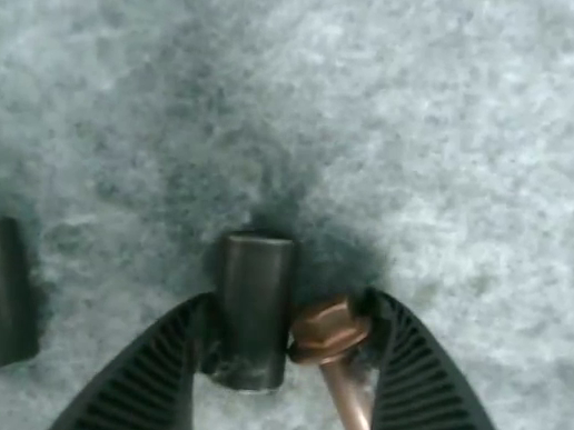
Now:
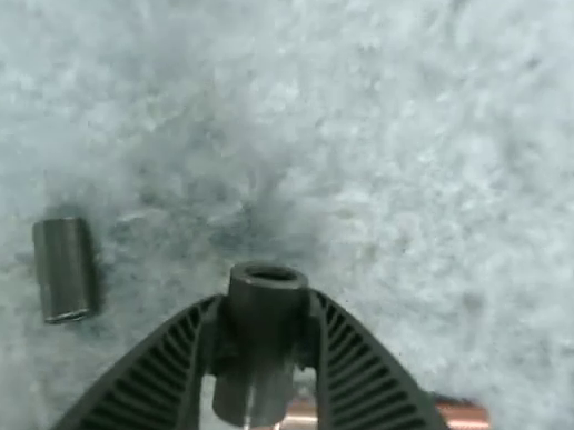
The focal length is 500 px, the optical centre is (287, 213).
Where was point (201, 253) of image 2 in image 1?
[191, 280]
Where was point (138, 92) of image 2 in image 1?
[91, 16]
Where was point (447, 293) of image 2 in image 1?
[535, 358]
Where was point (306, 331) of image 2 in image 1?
on the gripper
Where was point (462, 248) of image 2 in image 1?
[567, 297]
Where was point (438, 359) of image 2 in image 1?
out of view
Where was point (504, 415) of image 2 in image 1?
out of view
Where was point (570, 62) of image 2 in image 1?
out of view
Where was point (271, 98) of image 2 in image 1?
[301, 41]
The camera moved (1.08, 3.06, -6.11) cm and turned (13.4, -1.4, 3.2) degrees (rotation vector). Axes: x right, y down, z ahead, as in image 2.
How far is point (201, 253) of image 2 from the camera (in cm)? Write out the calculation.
Same point in image 1: (191, 280)
Lens distortion: small
Corrected for the turn = (191, 280) rotated by (-13.4, 1.4, -3.2) degrees = (206, 410)
Disparity in y = 410 - 253 = 157 px
Pixels from centre = 410 - 213 = 197 px
Depth = (focal length * move down - pixels from centre * move ahead) / disparity = (500 * 3.06 - 197 * (-6.11)) / 157 = (1530 - (-1203.67)) / 157 = 2733.67 / 157 = 17.4 cm
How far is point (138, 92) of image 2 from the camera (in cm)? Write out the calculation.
Same point in image 1: (91, 16)
Lens distortion: small
Corrected for the turn = (91, 16) rotated by (-13.4, 1.4, -3.2) degrees = (109, 153)
Disparity in y = 153 - 92 = 61 px
Pixels from centre = 153 - 213 = -60 px
Depth = (focal length * move down - pixels from centre * move ahead) / disparity = (500 * 3.06 - (-60) * (-6.11)) / 61 = (1530 - 366.6) / 61 = 1163.4 / 61 = 19.1 cm
